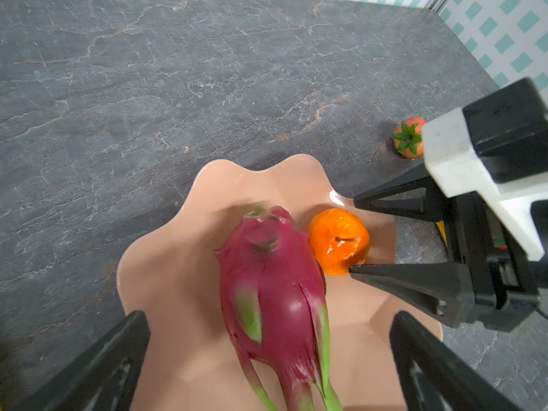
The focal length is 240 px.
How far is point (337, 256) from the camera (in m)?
0.216
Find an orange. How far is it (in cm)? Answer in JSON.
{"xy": [339, 236], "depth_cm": 22.1}
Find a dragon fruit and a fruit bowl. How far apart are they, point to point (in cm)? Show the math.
Dragon fruit: pixel (271, 277), depth ≈ 16.5 cm
Fruit bowl: pixel (167, 277), depth ≈ 19.4 cm
Offset in the image plane ≈ 8.3 cm
Depth offset = 19.4 − 16.5 = 2.9 cm
Straight-line distance = √(offset in the image plane² + depth offset²) = √(8.3² + 2.9²) = 8.8 cm
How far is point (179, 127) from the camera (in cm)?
30.6
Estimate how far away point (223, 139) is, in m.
0.314
